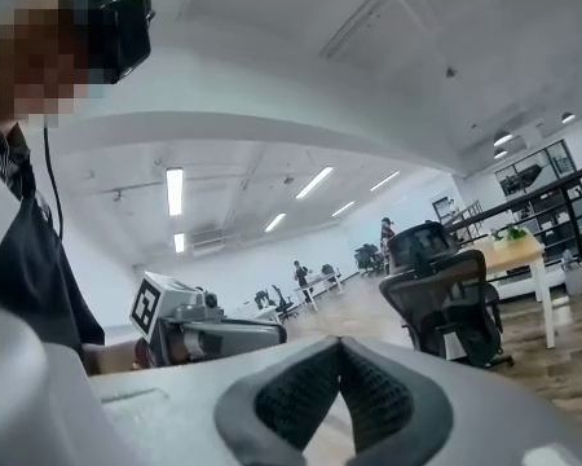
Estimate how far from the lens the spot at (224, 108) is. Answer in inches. About 43.3 inches
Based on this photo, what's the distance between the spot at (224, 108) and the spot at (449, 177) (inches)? About 267.3 inches
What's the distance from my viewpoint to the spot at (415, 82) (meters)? About 2.475 meters
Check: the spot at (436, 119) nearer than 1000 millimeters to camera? No
